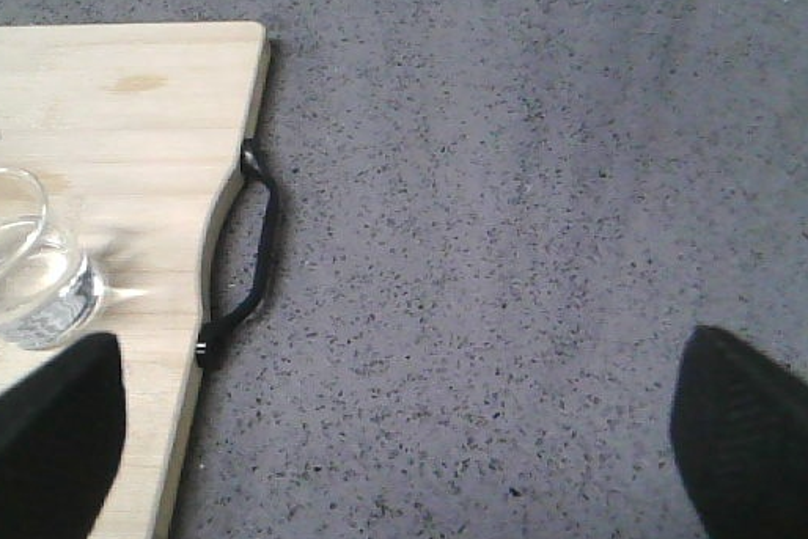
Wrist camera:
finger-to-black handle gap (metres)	0.211
